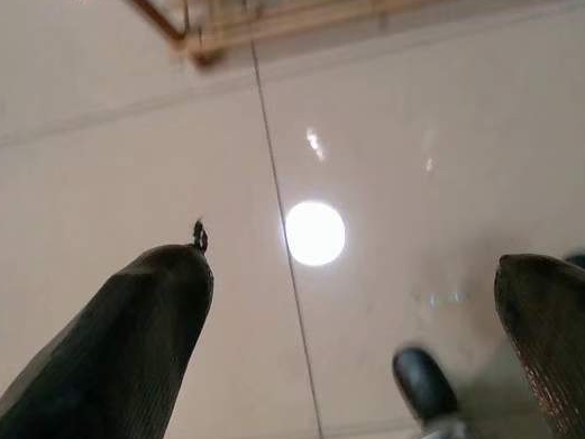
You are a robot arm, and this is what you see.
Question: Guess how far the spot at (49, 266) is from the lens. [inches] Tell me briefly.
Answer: Somewhere near 35.4 inches.

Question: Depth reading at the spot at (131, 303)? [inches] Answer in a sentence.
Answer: That's 2.8 inches.

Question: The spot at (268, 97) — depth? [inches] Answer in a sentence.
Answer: That's 30.2 inches.

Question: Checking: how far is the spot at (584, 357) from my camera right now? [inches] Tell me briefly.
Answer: Close to 2.7 inches.

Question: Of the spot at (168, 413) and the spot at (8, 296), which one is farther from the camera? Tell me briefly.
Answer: Looks like the spot at (8, 296).

